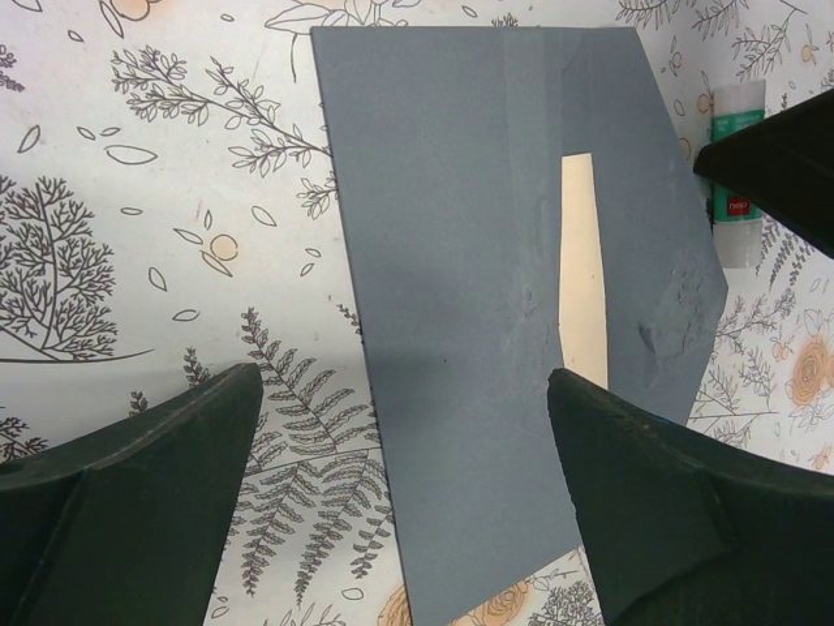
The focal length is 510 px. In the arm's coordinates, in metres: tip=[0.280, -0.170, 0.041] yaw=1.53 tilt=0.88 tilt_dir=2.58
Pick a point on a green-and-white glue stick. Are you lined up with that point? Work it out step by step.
Green-and-white glue stick: at (739, 123)
Spot straight below the gripper: (366, 363)
Error right in the image ≈ 0.173 m
Error up in the image ≈ 0.092 m
Image right, in the arm's axes = (cos(yaw), sin(yaw)) = (cos(1.53), sin(1.53)) = (0.041, 0.999)
Image up, in the arm's axes = (-sin(yaw), cos(yaw)) = (-0.999, 0.041)
Move = error right × image right + error up × image up = 0.173 × (0.041, 0.999) + 0.092 × (-0.999, 0.041) = (-0.085, 0.177) m
Goal = tip + move = (0.280, -0.170) + (-0.085, 0.177) = (0.195, 0.007) m
Distance to move = √((-0.085)² + 0.177²) = 0.196 m
Lined up (within 0.02 m)? 0.196 ≥ 0.02, so no
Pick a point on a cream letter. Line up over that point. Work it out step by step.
Cream letter: at (583, 261)
Spot straight below the gripper: (366, 363)
Error right in the image ≈ 0.096 m
Error up in the image ≈ 0.032 m
Image right, in the arm's axes = (cos(yaw), sin(yaw)) = (cos(1.53), sin(1.53)) = (0.041, 0.999)
Image up, in the arm's axes = (-sin(yaw), cos(yaw)) = (-0.999, 0.041)
Move = error right × image right + error up × image up = 0.096 × (0.041, 0.999) + 0.032 × (-0.999, 0.041) = (-0.028, 0.097) m
Goal = tip + move = (0.280, -0.170) + (-0.028, 0.097) = (0.252, -0.073) m
Distance to move = √((-0.028)² + 0.097²) = 0.101 m
Already lined up (within 0.02 m)? 0.101 ≥ 0.02, so no
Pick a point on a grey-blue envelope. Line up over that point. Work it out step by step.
Grey-blue envelope: at (456, 261)
Spot straight below the gripper: (366, 363)
Error right in the image ≈ 0.035 m
Error up in the image ≈ 0.032 m
Image right, in the arm's axes = (cos(yaw), sin(yaw)) = (cos(1.53), sin(1.53)) = (0.041, 0.999)
Image up, in the arm's axes = (-sin(yaw), cos(yaw)) = (-0.999, 0.041)
Move = error right × image right + error up × image up = 0.035 × (0.041, 0.999) + 0.032 × (-0.999, 0.041) = (-0.031, 0.036) m
Goal = tip + move = (0.280, -0.170) + (-0.031, 0.036) = (0.249, -0.134) m
Distance to move = √((-0.031)² + 0.036²) = 0.048 m
Already lined up (within 0.02 m)? 0.048 ≥ 0.02, so no
